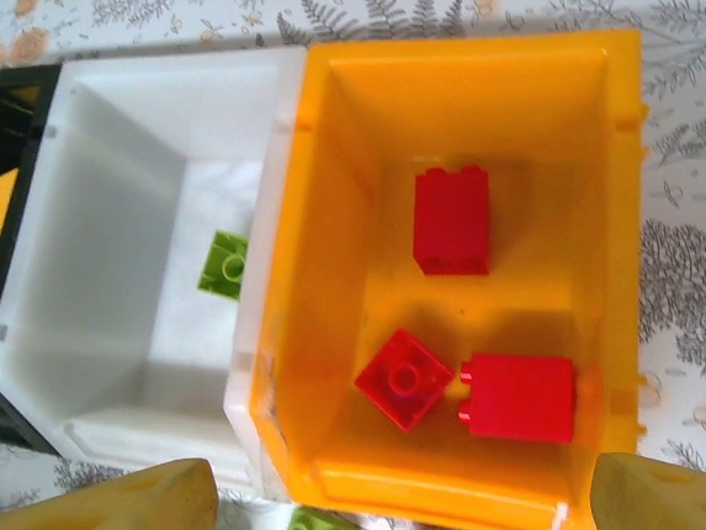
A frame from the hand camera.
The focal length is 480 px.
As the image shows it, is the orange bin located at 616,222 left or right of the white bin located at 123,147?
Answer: right
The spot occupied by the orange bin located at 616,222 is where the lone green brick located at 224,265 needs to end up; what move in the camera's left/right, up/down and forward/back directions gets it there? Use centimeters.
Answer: right: 15.3 / up: 0.8 / back: 9.1
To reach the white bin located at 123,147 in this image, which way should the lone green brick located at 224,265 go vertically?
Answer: up
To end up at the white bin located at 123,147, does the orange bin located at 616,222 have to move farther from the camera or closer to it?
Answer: farther
